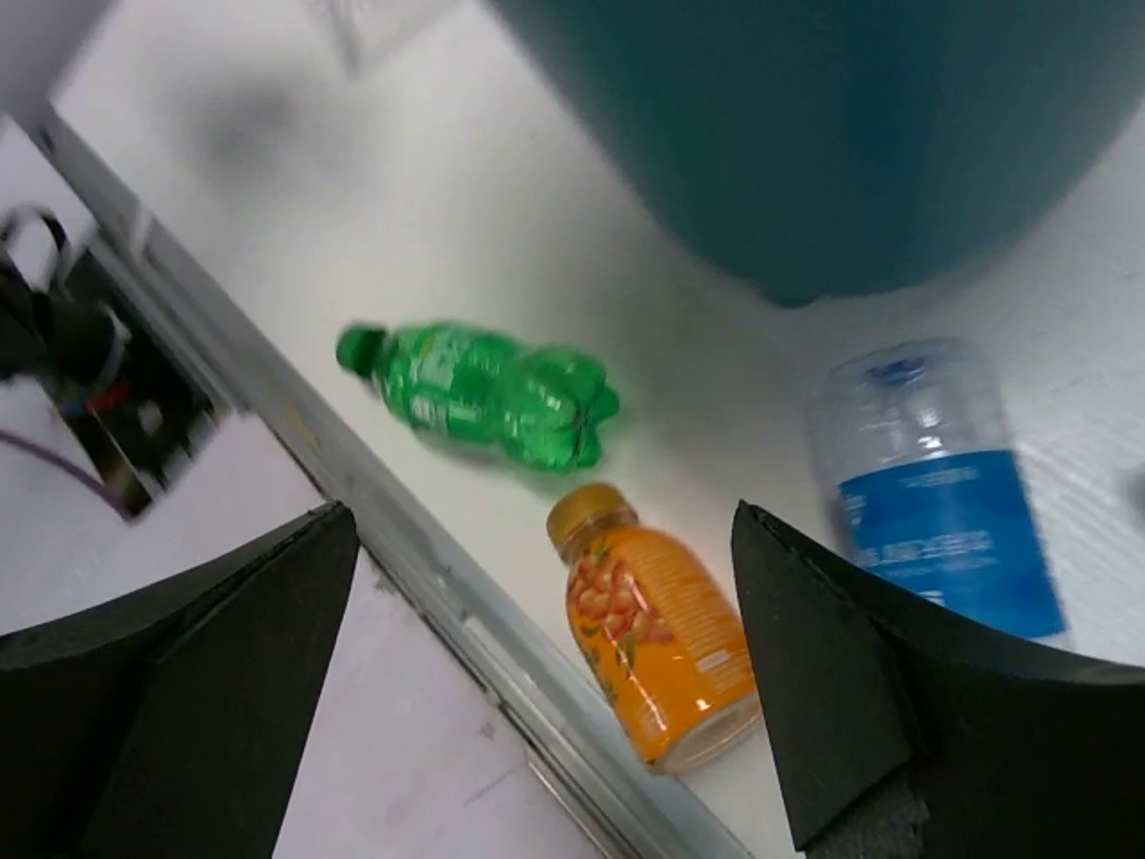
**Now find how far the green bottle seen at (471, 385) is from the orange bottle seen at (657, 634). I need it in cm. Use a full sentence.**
The segment joining the orange bottle seen at (657, 634) and the green bottle seen at (471, 385) has a length of 14.5 centimetres.

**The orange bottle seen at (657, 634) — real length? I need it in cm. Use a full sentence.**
Tip to tip, the orange bottle seen at (657, 634) measures about 12.1 centimetres.

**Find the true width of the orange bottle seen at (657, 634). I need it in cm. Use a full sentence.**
The orange bottle seen at (657, 634) measures 5.9 centimetres across.

